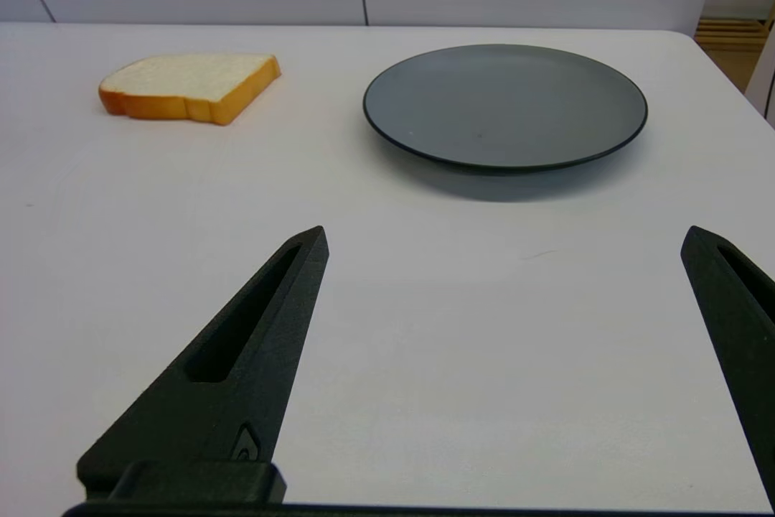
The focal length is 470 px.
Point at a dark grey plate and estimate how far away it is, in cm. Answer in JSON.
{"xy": [504, 105], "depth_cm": 42.1}
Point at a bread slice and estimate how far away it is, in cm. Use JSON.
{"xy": [190, 87], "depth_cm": 44.0}
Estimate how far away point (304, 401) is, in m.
0.238
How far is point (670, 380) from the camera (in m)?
0.239
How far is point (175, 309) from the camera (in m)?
0.280
